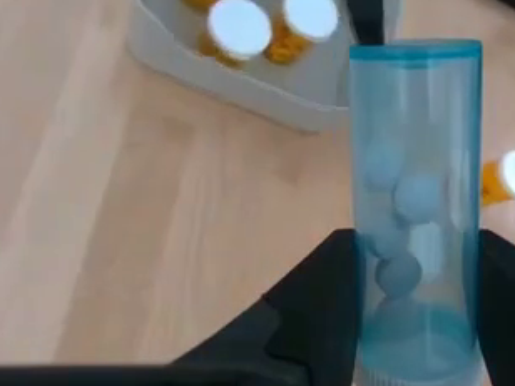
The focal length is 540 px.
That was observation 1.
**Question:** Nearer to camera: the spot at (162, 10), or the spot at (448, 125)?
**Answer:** spot at (448, 125)

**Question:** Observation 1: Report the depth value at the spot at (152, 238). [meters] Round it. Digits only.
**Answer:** 0.40

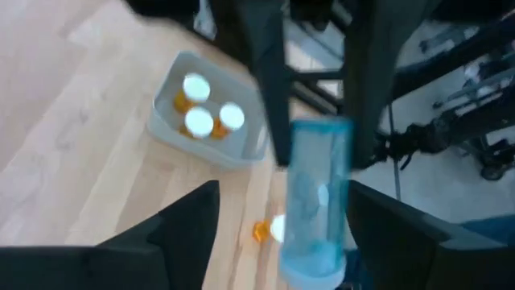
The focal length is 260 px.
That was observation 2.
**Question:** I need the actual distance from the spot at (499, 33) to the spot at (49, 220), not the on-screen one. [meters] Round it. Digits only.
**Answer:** 0.74

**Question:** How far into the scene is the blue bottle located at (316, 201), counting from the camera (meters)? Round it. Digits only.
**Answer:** 0.09

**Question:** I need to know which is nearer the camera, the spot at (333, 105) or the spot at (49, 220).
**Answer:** spot at (49, 220)

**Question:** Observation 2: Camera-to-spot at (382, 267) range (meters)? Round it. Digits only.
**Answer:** 0.08

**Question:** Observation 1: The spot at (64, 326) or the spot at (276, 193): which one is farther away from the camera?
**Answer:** spot at (276, 193)

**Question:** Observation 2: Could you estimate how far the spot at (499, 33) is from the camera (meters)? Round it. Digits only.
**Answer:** 0.44

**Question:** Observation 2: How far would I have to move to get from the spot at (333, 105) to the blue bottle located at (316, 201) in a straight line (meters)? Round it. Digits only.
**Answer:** 0.67

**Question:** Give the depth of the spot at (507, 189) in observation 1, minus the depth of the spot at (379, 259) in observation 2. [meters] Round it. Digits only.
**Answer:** 0.38

